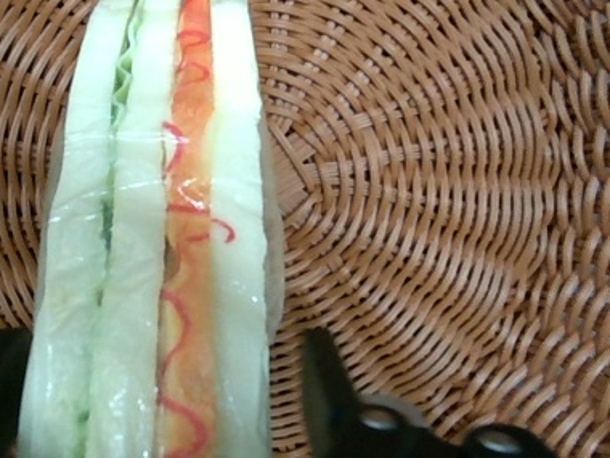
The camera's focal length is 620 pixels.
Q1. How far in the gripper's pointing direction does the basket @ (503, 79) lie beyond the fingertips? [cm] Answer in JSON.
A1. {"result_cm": 6.4}

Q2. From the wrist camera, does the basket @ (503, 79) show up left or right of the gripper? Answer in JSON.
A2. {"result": "right"}

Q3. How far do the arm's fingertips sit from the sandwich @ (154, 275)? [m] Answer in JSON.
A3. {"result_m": 0.041}

